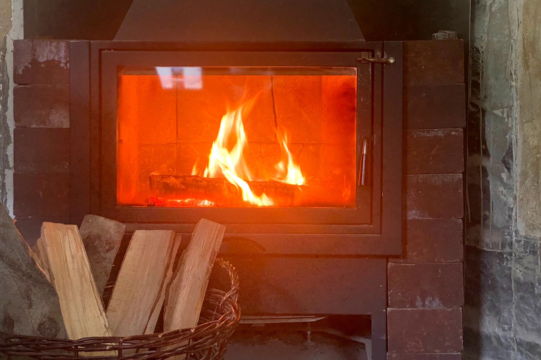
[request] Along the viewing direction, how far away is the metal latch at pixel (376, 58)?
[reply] Roughly 43.7 in.
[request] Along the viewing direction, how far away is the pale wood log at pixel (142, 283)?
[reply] Roughly 39.4 in.
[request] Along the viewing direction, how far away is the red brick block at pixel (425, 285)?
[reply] Roughly 44.3 in.
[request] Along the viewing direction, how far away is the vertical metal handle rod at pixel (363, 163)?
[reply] Roughly 43.9 in.
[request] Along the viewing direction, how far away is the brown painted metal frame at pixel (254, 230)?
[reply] Roughly 44.1 in.
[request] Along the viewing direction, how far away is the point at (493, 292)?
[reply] Roughly 46.6 in.
